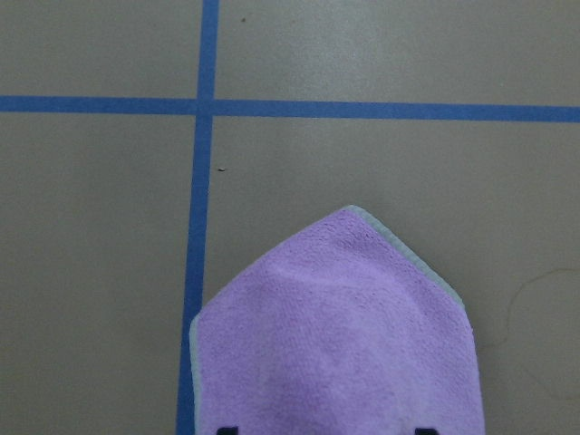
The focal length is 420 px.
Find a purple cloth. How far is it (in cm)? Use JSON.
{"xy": [333, 337], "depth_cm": 16.9}
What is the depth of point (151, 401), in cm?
22.1
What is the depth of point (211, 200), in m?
0.24
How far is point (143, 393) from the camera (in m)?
0.22
